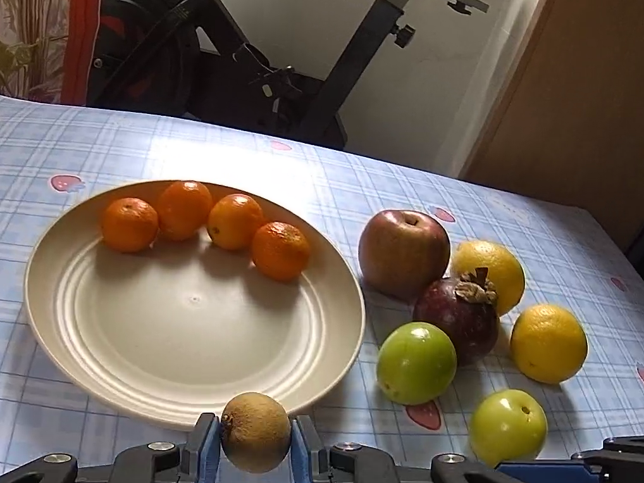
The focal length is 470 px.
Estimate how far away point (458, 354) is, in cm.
26.4
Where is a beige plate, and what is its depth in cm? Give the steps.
Pixel: (168, 331)
Edges: (25, 279), (361, 336)
Size in pixels = √((361 − 25)² + (336 − 279)²) = 341 px
Actual size ≈ 18.4 cm
Distance = focal length × actual size / size in pixels = 470 × 18.4 / 341 = 25.4 cm
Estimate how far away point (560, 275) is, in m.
0.419
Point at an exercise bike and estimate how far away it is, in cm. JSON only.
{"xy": [151, 65], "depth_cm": 103.6}
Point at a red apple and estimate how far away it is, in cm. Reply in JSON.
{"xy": [404, 251], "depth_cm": 29.3}
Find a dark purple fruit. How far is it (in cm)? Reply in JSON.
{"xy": [457, 305], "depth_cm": 26.3}
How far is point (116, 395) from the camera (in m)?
0.199
